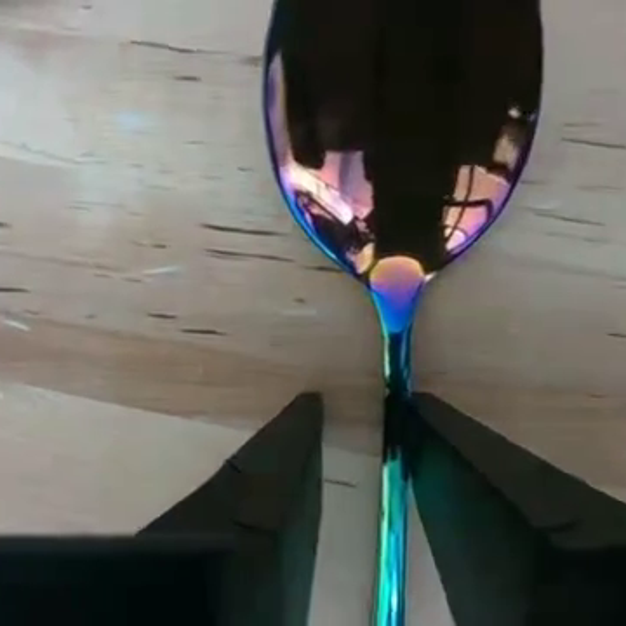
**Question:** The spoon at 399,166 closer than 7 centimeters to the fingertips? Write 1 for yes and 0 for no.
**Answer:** 1

